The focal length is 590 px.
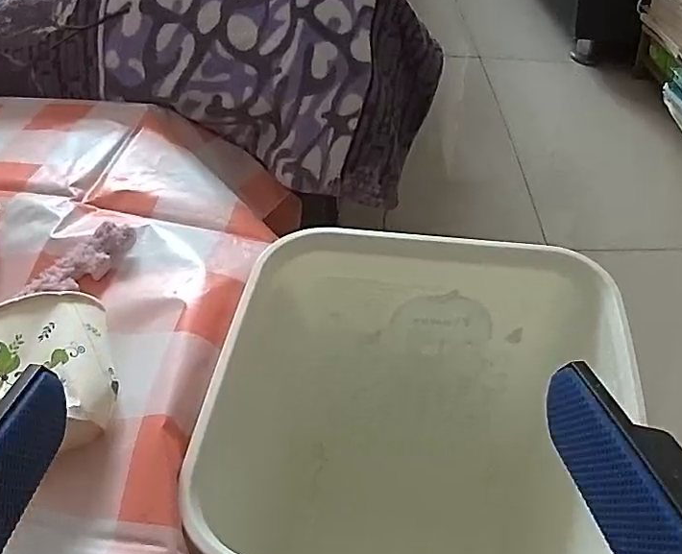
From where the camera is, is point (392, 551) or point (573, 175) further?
point (573, 175)

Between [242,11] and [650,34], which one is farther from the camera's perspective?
[650,34]

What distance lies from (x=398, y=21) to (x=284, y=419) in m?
0.399

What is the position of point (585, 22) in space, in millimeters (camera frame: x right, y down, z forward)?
(508, -504, 1056)

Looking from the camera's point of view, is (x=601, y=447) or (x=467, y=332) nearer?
(x=601, y=447)

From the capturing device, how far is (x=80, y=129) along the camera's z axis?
0.488 meters

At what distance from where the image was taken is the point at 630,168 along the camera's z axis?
34.49 inches

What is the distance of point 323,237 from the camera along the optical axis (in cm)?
37.9

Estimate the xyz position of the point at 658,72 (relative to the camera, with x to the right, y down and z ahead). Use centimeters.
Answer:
(63.6, -38.5, 100.2)

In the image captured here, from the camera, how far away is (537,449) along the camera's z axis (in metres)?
0.441

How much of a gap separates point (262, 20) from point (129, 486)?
43.4 cm

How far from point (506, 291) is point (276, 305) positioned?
152 millimetres

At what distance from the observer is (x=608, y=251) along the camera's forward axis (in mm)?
746

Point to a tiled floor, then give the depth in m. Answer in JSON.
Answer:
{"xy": [541, 117], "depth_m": 0.991}

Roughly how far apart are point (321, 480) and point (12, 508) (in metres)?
0.457

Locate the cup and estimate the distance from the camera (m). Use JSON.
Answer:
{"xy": [47, 349], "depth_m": 0.270}

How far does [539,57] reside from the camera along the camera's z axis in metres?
1.172

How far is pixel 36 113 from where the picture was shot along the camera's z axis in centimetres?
50.9

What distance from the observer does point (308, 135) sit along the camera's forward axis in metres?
0.536

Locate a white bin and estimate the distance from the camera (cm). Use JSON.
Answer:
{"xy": [406, 405], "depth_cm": 48.4}
